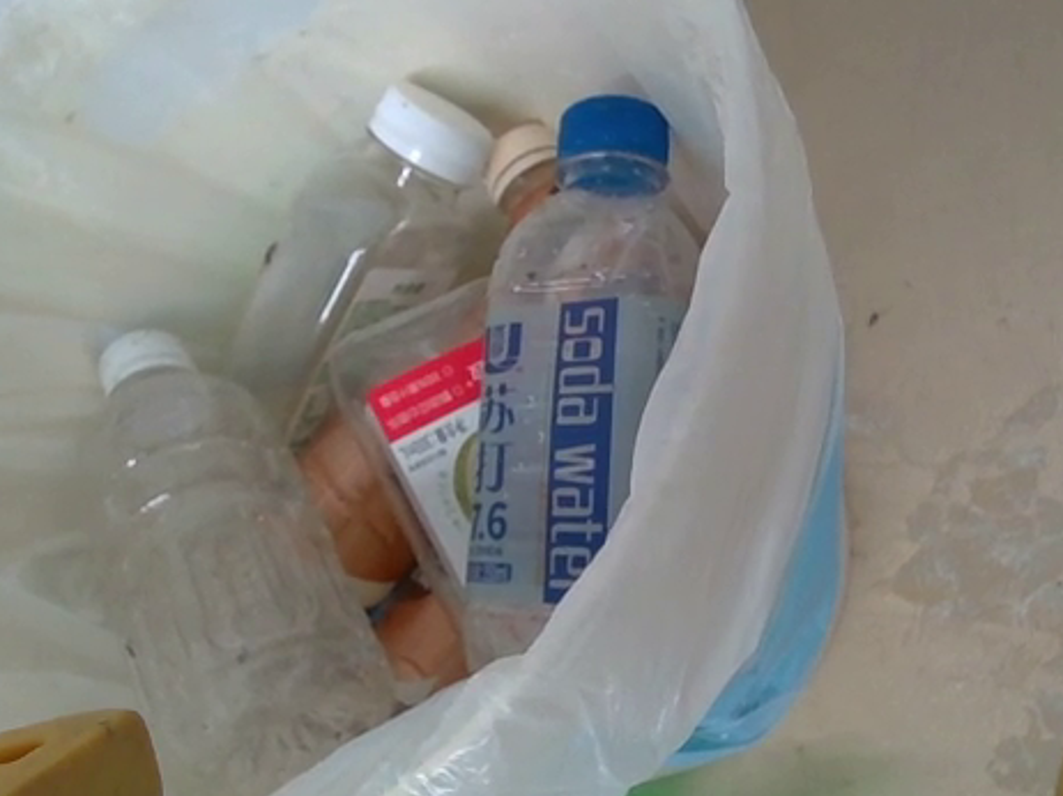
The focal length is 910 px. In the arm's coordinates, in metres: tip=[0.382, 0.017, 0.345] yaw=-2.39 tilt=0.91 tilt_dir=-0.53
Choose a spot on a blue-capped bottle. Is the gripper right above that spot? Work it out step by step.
Blue-capped bottle: at (560, 389)
Going straight down, the gripper lands at: (882, 792)
Error right in the image ≈ -0.047 m
Error up in the image ≈ 0.089 m
Image right, in the arm's axes = (cos(yaw), sin(yaw)) = (cos(-2.39), sin(-2.39)) = (-0.731, -0.683)
Image up, in the arm's axes = (-sin(yaw), cos(yaw)) = (0.683, -0.731)
Move = error right × image right + error up × image up = -0.047 × (-0.731, -0.683) + 0.089 × (0.683, -0.731) = (0.095, -0.033) m
Target = tip + move = (0.382, 0.017) + (0.095, -0.033) = (0.477, -0.016) m
Distance to move = √(0.095² + (-0.033)²) = 0.101 m
Lined up (within 0.02 m)? 0.101 ≥ 0.02, so no
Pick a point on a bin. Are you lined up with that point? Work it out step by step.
Bin: at (771, 435)
Going straight down, the gripper lands at: (882, 792)
Error right in the image ≈ 0.011 m, after correcting for the viewing angle (in raw pixels, the point is left of the landing spot)
Error up in the image ≈ 0.053 m
Image right, in the arm's axes = (cos(yaw), sin(yaw)) = (cos(-2.39), sin(-2.39)) = (-0.731, -0.683)
Image up, in the arm's axes = (-sin(yaw), cos(yaw)) = (0.683, -0.731)
Move = error right × image right + error up × image up = 0.011 × (-0.731, -0.683) + 0.053 × (0.683, -0.731) = (0.028, -0.046) m
Target = tip + move = (0.382, 0.017) + (0.028, -0.046) = (0.410, -0.029) m
Distance to move = √(0.028² + (-0.046)²) = 0.054 m
Lined up (within 0.02 m)? 0.054 ≥ 0.02, so no
